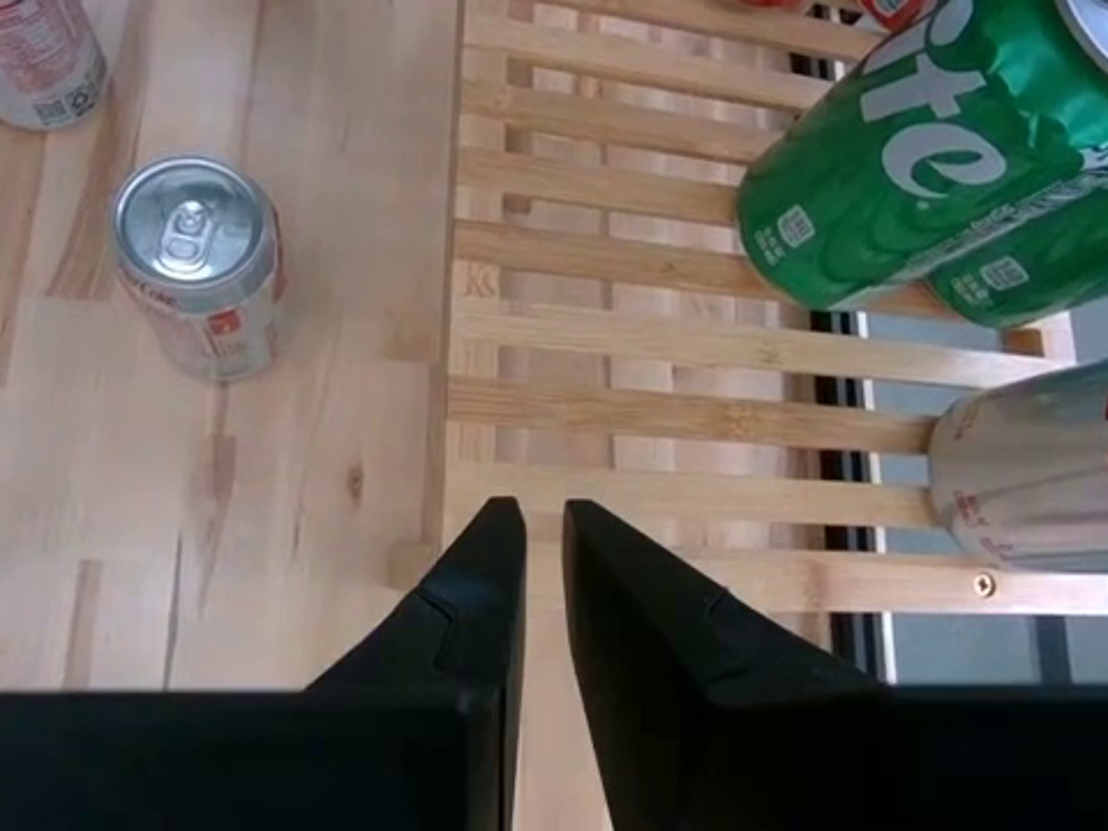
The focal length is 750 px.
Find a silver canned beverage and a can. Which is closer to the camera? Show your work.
Silver canned beverage: at (21, 49), depth ≈ 32.7 cm
Can: at (197, 234), depth ≈ 27.6 cm
Comparison: 27.6 < 32.7
Closer: can
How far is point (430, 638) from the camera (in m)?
0.066
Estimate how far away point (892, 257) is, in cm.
22.0
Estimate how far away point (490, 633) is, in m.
0.067
